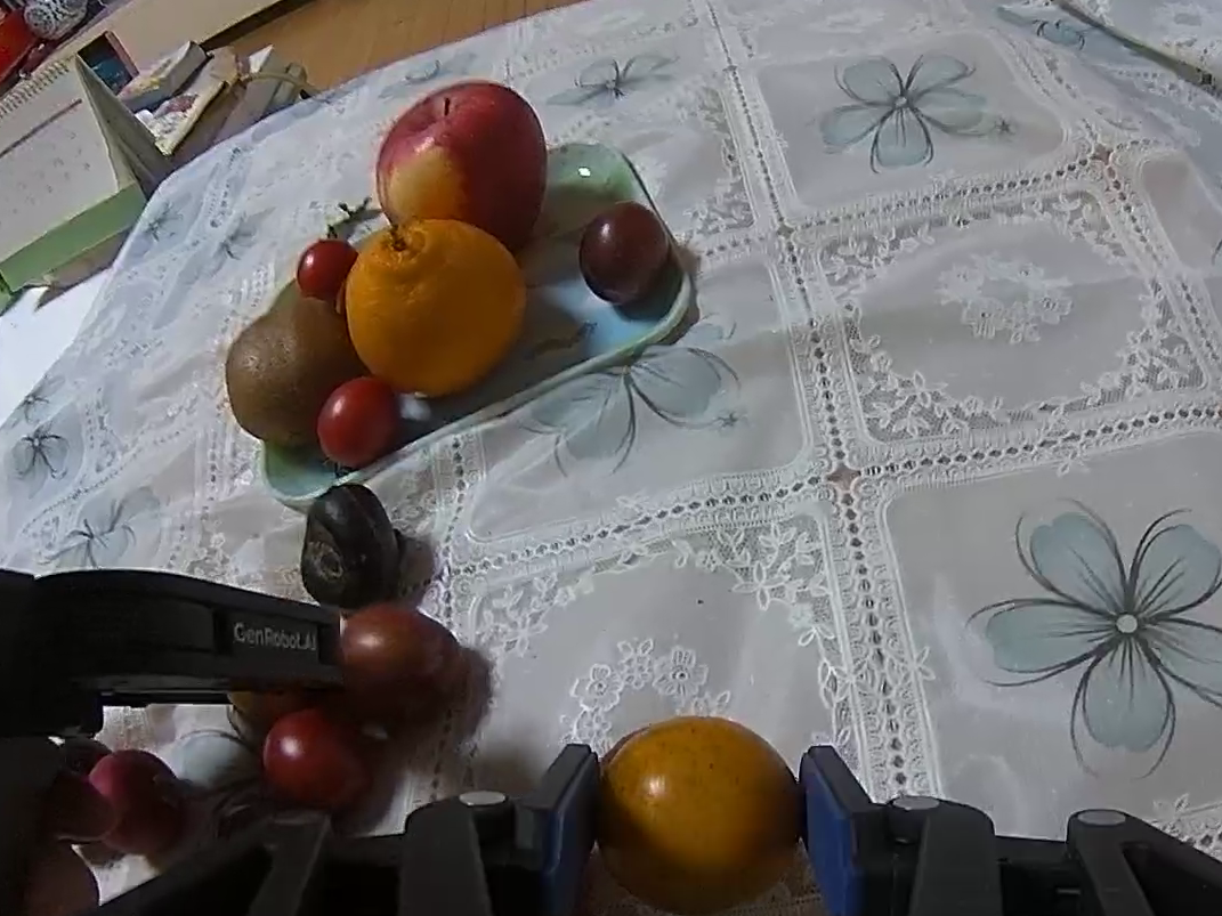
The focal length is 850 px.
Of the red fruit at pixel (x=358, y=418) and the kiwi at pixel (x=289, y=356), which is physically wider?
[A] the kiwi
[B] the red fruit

A

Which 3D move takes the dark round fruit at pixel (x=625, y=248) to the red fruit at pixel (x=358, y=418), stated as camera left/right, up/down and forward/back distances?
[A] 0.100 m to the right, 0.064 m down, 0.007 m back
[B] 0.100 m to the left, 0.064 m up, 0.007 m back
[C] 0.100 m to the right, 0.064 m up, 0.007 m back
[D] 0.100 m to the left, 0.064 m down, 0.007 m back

D

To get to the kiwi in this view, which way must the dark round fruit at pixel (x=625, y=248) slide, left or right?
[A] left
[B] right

A

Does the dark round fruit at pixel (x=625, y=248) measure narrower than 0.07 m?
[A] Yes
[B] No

A

